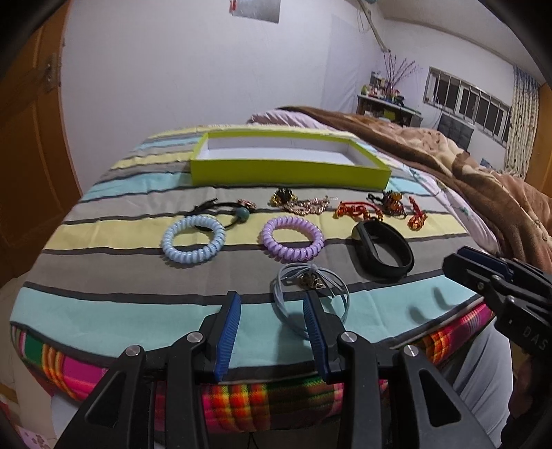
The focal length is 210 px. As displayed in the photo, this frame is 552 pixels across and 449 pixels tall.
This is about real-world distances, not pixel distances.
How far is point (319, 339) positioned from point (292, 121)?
0.786 metres

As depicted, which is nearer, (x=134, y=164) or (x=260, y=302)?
(x=260, y=302)

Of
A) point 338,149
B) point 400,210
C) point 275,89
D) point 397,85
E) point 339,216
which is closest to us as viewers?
point 339,216

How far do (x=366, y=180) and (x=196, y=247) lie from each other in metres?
0.240

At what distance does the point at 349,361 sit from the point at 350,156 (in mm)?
397

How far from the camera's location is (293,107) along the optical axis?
0.761 meters

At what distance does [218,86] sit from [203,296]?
1.459 m

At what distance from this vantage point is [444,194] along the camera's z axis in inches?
18.35

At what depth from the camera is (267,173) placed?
247 mm

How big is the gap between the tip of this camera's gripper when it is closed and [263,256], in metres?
0.044

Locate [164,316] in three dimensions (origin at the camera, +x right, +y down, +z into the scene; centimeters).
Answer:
(-7.0, 4.8, 11.7)

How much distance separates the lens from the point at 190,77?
0.940 meters

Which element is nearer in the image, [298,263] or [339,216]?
[298,263]

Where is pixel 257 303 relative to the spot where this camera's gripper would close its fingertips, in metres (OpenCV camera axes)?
(-0.011, 0.005, 0.004)

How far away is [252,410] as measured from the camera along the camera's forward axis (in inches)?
3.41

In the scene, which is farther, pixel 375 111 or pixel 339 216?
pixel 375 111

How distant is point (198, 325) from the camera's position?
0.117m

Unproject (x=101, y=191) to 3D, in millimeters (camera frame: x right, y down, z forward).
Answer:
(-255, -74, 230)

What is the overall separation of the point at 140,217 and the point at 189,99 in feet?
4.158

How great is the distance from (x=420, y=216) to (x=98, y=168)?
149.2cm

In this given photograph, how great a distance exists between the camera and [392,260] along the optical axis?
174 millimetres

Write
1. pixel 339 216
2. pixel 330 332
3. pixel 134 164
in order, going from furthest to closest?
pixel 134 164 > pixel 339 216 > pixel 330 332

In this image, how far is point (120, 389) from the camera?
4.4cm

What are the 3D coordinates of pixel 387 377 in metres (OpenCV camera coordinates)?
(0.044, 0.053, 0.061)

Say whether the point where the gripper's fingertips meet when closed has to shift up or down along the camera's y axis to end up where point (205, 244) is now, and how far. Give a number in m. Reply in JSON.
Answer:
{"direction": "up", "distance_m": 0.032}

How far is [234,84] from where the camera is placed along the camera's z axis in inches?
44.86

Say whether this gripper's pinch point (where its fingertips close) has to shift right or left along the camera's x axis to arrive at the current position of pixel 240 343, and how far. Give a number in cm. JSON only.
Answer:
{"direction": "left", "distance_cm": 1.9}
